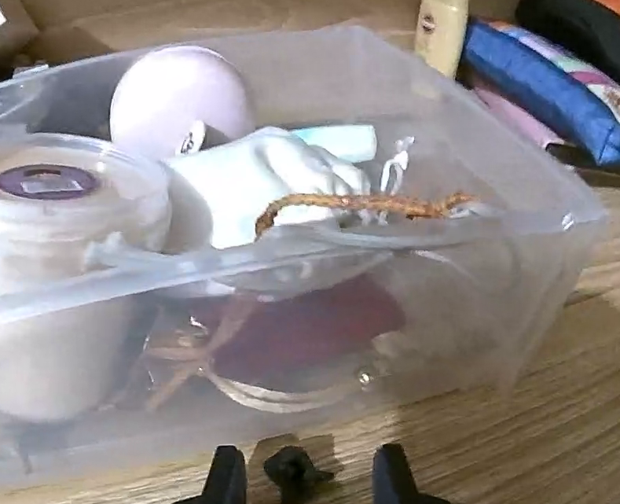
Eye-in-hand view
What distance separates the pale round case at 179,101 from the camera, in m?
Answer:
Around 0.177 metres.
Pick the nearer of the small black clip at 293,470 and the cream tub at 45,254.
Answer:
The cream tub.
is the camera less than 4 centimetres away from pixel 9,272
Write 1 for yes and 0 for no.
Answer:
0
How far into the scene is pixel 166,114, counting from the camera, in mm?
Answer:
Around 177 millimetres.
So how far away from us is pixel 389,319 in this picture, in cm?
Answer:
Around 11.0 centimetres.
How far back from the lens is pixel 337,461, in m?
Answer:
Around 0.131 metres.
